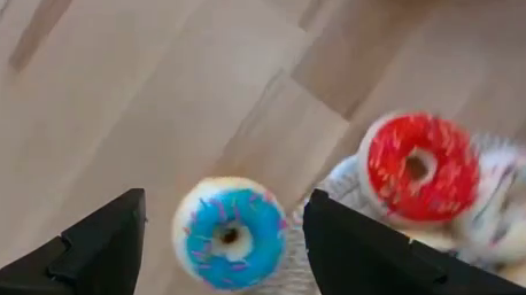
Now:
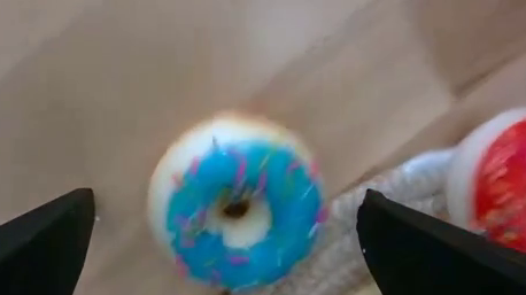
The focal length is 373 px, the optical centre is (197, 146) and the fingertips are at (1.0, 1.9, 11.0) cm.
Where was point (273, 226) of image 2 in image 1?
[255, 240]
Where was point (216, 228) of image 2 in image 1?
[220, 252]
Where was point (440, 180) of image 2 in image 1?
[355, 177]
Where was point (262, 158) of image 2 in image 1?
[232, 201]
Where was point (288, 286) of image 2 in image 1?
[283, 278]
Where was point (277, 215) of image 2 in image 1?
[254, 232]
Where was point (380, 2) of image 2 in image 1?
[277, 80]
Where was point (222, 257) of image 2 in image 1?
[229, 270]
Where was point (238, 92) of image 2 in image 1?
[208, 161]
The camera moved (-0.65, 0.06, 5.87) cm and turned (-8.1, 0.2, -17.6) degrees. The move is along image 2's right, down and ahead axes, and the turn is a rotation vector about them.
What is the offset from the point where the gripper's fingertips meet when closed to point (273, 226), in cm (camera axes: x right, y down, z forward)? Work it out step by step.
Match in image 1: (255, 240)
Lens distortion: small
Corrected for the turn = (255, 240) rotated by (8.1, -0.2, 17.6) degrees = (230, 199)
Parallax in x = 230 − 273 = -43 px
Pixels from centre = 230 − 197 = 33 px
Depth = (focal length × move right − pixels from centre × move ahead) ÷ parallax = (373 × (-0.65) − 33 × 5.87) ÷ (-43) = (-242.45 − 193.71) ÷ (-43) = -436.16 ÷ (-43) = 10.1 cm
Right of the camera = (x − centre x) × depth ÷ focal length = (273 − 197) × 10.1 ÷ 373 = 2.1 cm
Down from the camera = (y − centre y) × depth ÷ focal length = (226 − 146) × 10.1 ÷ 373 = 2.2 cm
From the fingertips = (right, down, depth) − fingertips = (2.1, 2.2, 10.1) − (1.0, 1.9, 11.0) = (1.1, 0.3, -0.9) cm
Between the fingers? yes
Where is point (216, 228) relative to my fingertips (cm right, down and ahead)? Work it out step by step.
Match in image 1: (220, 252)
Lens distortion: small
Corrected for the turn = (220, 252) rotated by (8.1, -0.2, 17.6) degrees = (194, 199)
Parallax in y = 199 − 228 = -29 px
Pixels from centre = 199 − 146 = 53 px
Depth = (focal length × move down − pixels from centre × move ahead) ÷ parallax = (373 × 0.06 − 53 × 5.87) ÷ (-29) = (22.38 − 311.11) ÷ (-29) = -288.73 ÷ (-29) = 10.0 cm
Right of the camera = (x − centre x) × depth ÷ focal length = (216 − 197) × 10.0 ÷ 373 = 0.5 cm
Down from the camera = (y − centre y) × depth ÷ focal length = (228 − 146) × 10.0 ÷ 373 = 2.2 cm
From the fingertips = (right, down, depth) − fingertips = (0.5, 2.2, 10.0) − (1.0, 1.9, 11.0) = (-0.5, 0.3, -1.0) cm
Between the fingers? yes
